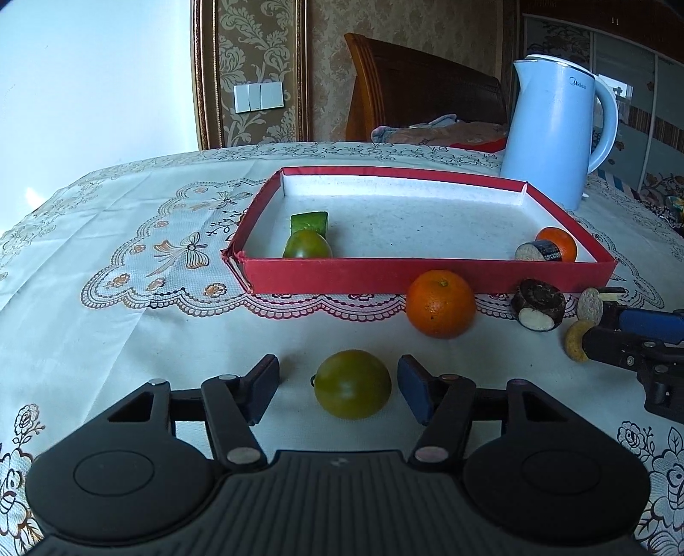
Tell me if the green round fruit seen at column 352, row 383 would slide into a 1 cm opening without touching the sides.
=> Nope.
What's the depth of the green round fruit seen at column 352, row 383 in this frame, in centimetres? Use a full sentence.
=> The distance from the camera to the green round fruit seen at column 352, row 383 is 13.1 cm.
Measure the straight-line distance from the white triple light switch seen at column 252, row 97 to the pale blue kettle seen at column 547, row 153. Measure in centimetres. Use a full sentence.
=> In the real scene, the white triple light switch seen at column 252, row 97 and the pale blue kettle seen at column 547, row 153 are separated by 83.3 cm, point to point.
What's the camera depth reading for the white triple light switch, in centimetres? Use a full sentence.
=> The picture puts the white triple light switch at a depth of 83.9 cm.
